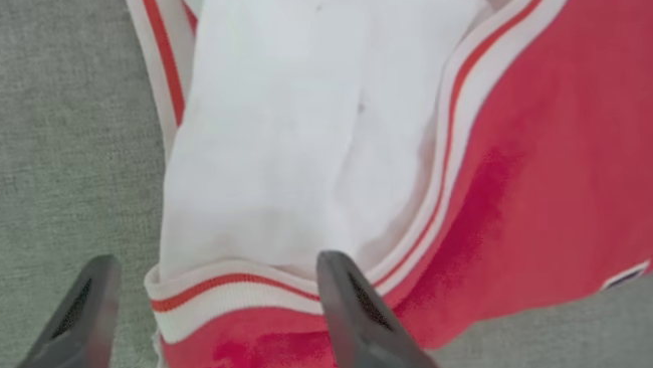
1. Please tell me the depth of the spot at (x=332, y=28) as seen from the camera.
14.0cm
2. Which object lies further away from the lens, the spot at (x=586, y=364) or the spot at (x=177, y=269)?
The spot at (x=586, y=364)
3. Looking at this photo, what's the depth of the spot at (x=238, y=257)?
13.7cm
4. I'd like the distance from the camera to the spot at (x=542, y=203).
17.9cm
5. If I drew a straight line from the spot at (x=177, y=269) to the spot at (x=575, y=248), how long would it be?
13.6cm
